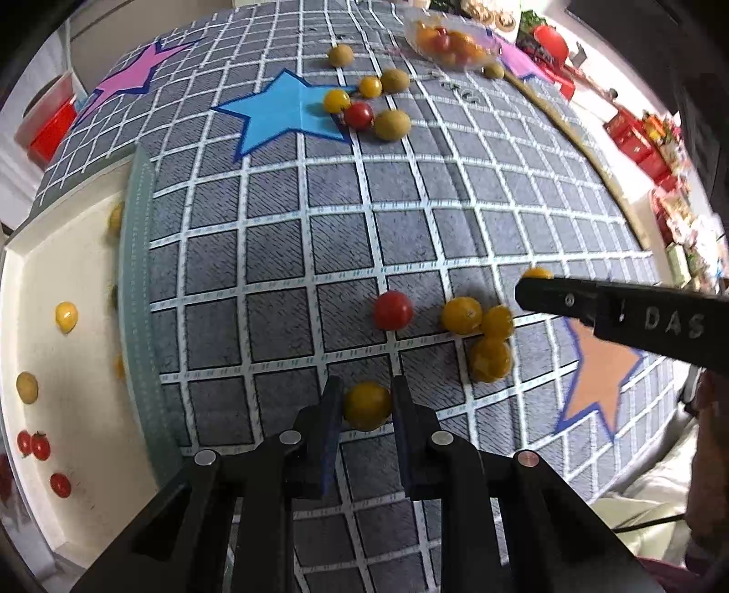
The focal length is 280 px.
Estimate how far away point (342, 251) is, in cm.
15.9
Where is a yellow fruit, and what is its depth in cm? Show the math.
Location: (461, 314)
Edges: (461, 297), (461, 334)
Size in pixels = 334 - 297 = 37 px
True size ~ 2.0 cm
Depth = focal length * true size / size in pixels = 280 * 2.0 / 37 = 15.1 cm
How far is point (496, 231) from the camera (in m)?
0.18
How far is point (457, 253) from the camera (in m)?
0.17
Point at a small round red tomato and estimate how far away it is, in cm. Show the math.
Location: (393, 307)
Edges: (373, 310), (413, 310)
Size in pixels = 413 - 373 = 40 px
True size ~ 2.0 cm
Depth = focal length * true size / size in pixels = 280 * 2.0 / 40 = 14.0 cm
